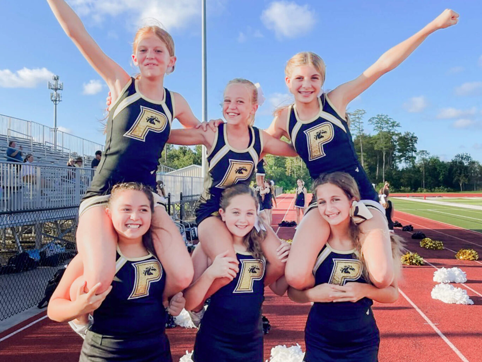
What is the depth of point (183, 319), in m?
5.305
